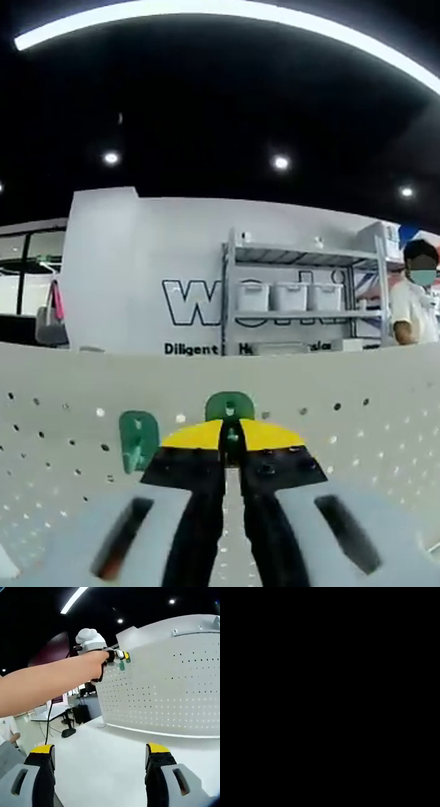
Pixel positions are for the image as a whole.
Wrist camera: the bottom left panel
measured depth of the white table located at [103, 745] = 38 centimeters.
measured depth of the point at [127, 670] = 40 centimeters.
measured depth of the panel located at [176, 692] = 28 centimeters.
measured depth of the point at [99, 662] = 22 centimeters.
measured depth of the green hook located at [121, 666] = 41 centimeters.
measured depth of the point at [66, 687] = 17 centimeters.
